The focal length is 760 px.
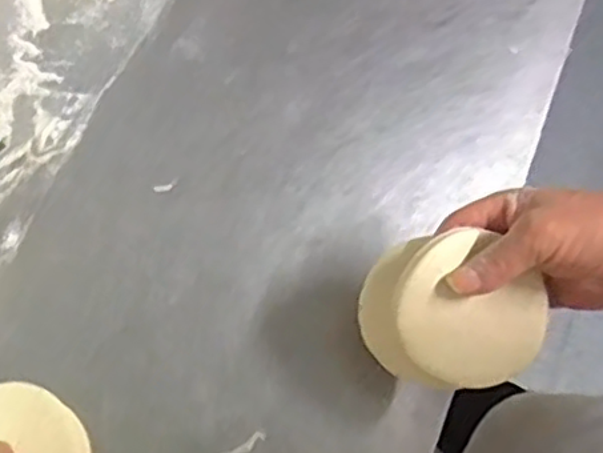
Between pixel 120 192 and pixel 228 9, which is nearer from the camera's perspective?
pixel 120 192

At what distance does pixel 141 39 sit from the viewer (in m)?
0.686

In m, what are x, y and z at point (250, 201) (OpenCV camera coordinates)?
(-0.045, -0.022, 0.660)

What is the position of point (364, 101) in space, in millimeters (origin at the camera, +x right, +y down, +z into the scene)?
(55, -114, 700)

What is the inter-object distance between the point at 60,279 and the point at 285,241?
191 mm

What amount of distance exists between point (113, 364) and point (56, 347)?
0.049 m

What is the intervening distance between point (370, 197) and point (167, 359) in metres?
0.223

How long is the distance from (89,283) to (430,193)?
0.983 feet

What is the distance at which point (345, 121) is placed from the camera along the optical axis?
0.694 metres

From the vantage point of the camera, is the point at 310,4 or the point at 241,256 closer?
the point at 241,256

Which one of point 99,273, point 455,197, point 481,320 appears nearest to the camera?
point 481,320

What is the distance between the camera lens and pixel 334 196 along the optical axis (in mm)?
671

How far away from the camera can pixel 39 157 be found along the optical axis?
0.640m

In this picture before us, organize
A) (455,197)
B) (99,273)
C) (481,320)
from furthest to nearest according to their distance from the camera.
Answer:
(455,197)
(99,273)
(481,320)

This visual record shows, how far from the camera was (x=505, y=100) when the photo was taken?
70.6cm

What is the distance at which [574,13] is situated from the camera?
2.444 feet

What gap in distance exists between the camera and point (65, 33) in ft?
2.221

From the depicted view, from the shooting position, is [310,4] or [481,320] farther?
[310,4]

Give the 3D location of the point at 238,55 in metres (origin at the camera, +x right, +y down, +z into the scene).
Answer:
(-0.058, -0.159, 0.694)

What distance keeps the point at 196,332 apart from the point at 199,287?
0.038 m

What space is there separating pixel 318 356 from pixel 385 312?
11.7 centimetres

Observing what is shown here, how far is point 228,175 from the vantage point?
0.661 meters

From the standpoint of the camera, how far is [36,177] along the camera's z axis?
632 millimetres
